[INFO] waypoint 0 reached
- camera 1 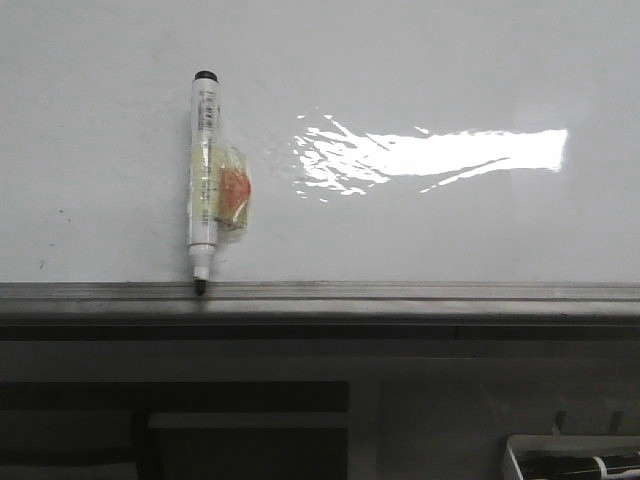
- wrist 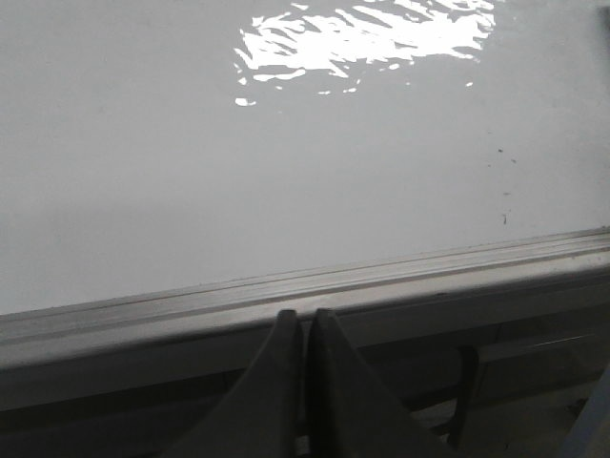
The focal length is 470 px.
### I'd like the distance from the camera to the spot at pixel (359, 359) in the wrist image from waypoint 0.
3.5 inches

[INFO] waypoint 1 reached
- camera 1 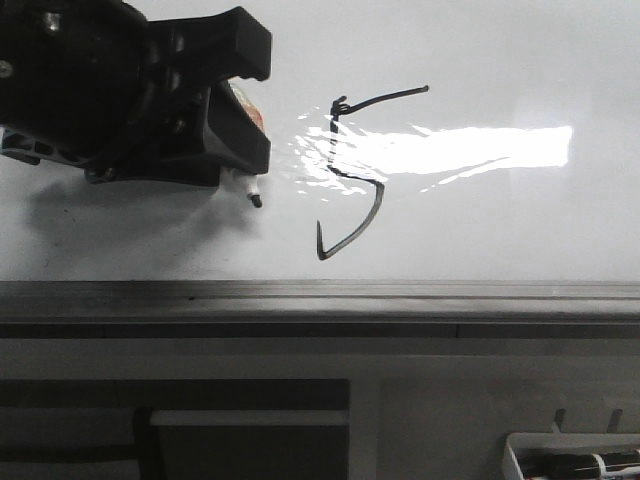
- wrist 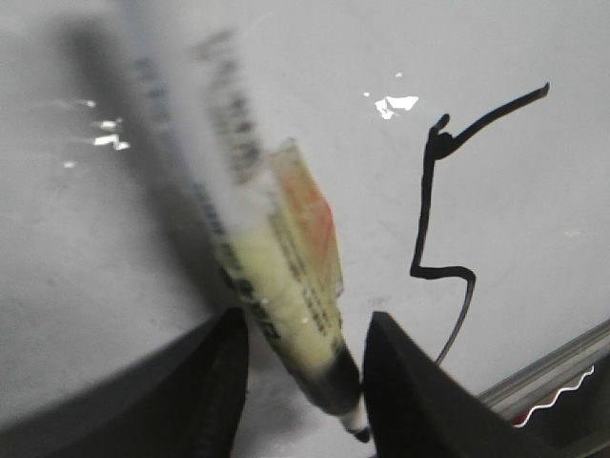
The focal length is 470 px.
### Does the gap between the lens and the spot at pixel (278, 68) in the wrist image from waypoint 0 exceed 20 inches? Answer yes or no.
no

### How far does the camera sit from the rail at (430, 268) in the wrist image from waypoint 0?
8.1 inches

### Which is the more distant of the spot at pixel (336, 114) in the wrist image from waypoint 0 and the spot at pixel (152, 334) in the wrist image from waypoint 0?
the spot at pixel (336, 114) in the wrist image from waypoint 0

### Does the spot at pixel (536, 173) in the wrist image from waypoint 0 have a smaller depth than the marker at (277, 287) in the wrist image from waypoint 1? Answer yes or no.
no

